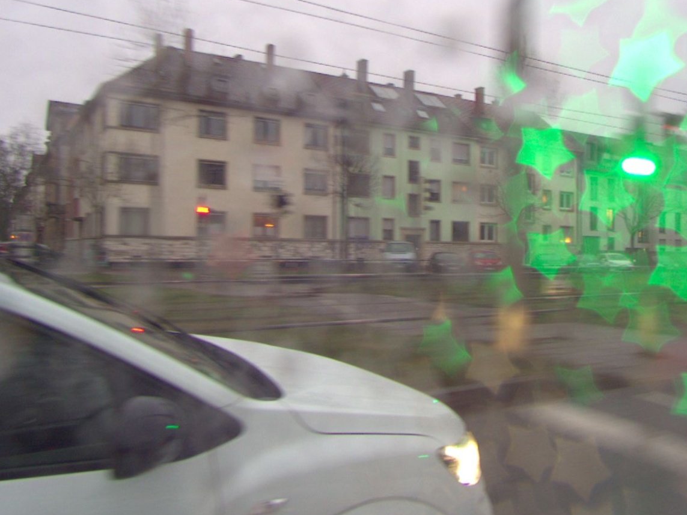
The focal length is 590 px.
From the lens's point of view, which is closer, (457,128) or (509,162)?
(509,162)

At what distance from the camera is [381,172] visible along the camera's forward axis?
44767 mm

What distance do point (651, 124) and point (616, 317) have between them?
4579 mm

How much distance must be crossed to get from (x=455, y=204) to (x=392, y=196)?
6.43m

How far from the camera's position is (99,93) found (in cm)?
3603

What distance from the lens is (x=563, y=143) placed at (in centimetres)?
5569

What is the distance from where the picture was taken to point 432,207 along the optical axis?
156 feet

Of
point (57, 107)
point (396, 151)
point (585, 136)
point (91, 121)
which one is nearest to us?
point (91, 121)

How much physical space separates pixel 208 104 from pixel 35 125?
403 inches

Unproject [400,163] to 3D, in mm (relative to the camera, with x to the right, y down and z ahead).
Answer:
(4420, -7058, 45583)

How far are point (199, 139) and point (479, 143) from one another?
80.1 feet

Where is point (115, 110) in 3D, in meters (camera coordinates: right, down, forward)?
(-13.57, -8.40, 34.86)

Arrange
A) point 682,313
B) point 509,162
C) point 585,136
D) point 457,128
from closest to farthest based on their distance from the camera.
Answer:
point 509,162
point 682,313
point 457,128
point 585,136

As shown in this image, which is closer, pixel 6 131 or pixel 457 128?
pixel 6 131

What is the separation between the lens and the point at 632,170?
7.89 m

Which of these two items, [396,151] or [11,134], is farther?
[396,151]

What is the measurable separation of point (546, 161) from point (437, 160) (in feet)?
42.9

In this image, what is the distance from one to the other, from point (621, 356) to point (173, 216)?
32512 mm

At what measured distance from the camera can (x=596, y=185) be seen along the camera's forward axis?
58.0m

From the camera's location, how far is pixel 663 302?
13.9m

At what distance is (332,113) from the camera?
4197 centimetres

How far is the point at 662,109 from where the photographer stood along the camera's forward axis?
7745 mm

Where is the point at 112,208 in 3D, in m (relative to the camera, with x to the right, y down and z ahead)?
(-13.68, -2.84, 34.92)
